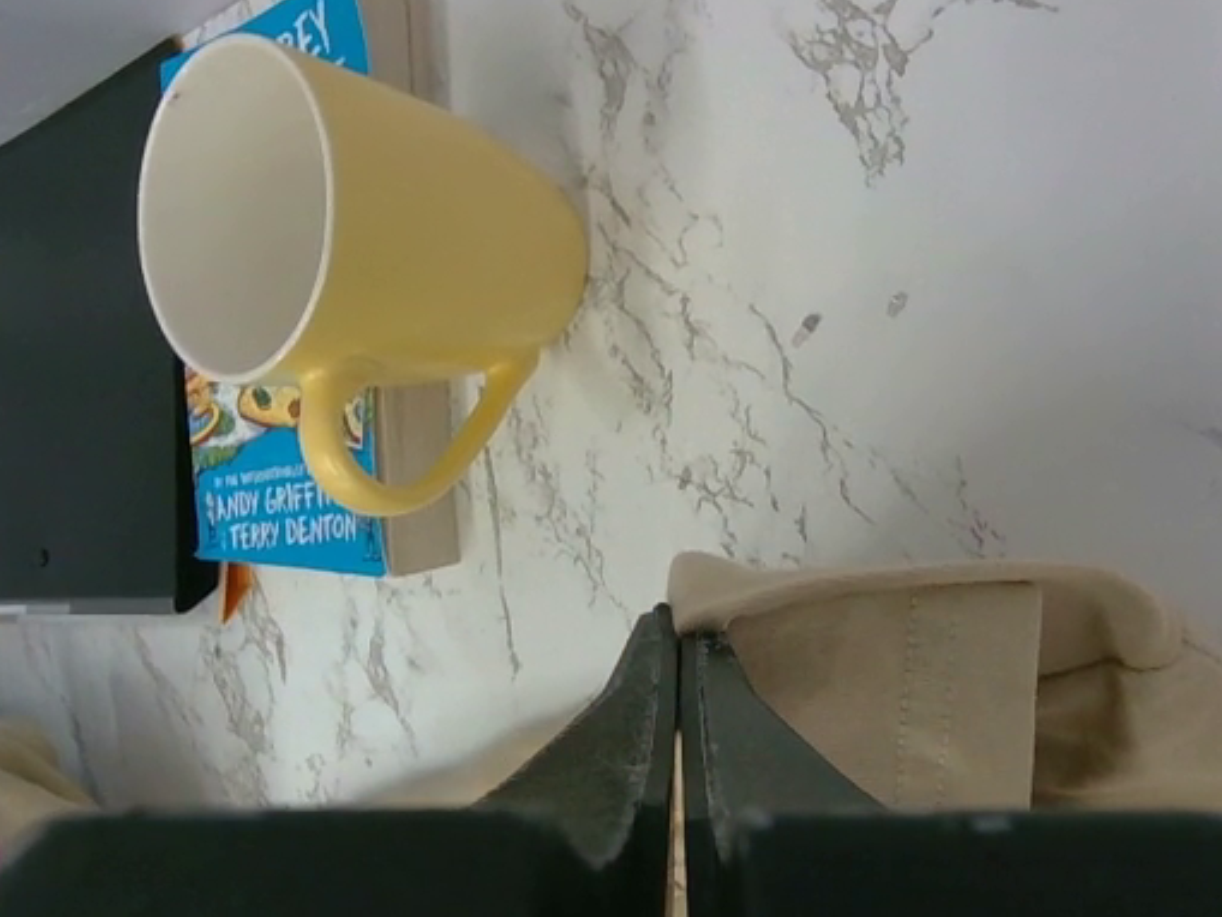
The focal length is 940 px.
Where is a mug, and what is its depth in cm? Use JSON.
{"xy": [344, 241], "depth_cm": 20.4}
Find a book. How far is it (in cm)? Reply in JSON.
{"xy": [262, 514], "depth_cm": 35.6}
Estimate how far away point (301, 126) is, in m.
0.24
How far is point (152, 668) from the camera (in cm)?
45.7
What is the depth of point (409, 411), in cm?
31.4
